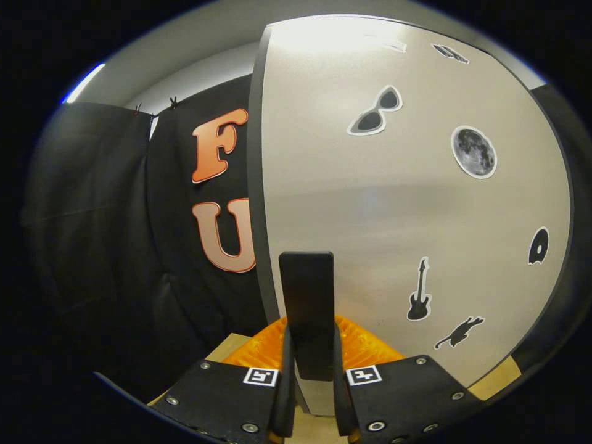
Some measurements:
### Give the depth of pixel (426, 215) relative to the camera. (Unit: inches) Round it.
5 in

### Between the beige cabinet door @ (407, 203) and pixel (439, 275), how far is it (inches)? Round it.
3 in

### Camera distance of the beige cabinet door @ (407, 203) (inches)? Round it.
5 in

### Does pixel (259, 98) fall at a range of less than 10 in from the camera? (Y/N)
Y

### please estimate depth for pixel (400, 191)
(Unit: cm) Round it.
12 cm

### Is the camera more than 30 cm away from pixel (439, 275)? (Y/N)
N

